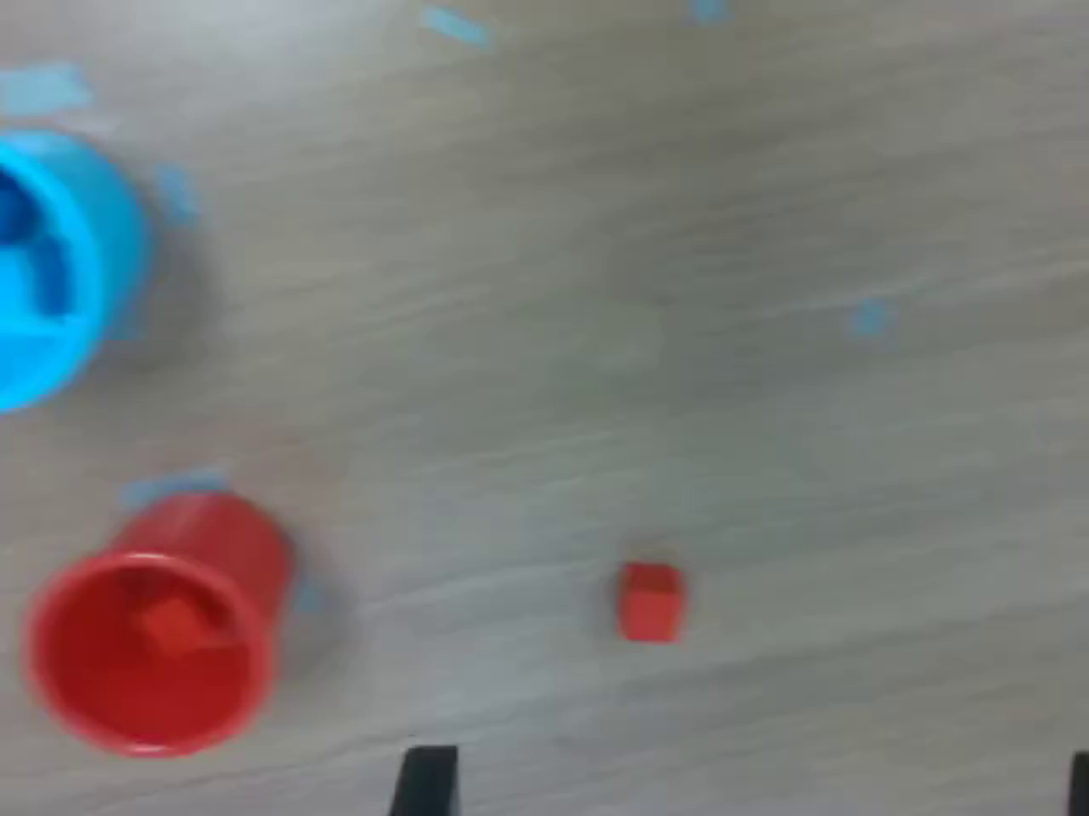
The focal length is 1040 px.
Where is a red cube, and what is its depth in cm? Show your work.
Location: (652, 599)
Edges: (652, 563), (652, 641)
Span in pixels = 641 - 563 = 78 px
True span ≈ 3.5 cm
Distance from the camera = focal length × true span / span in pixels = 1040 × 3.5 / 78 = 46.7 cm
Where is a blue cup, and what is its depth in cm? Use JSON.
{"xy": [74, 221], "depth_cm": 34.1}
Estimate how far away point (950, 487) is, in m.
0.468
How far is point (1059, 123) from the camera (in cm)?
41.0
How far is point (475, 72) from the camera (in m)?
0.399
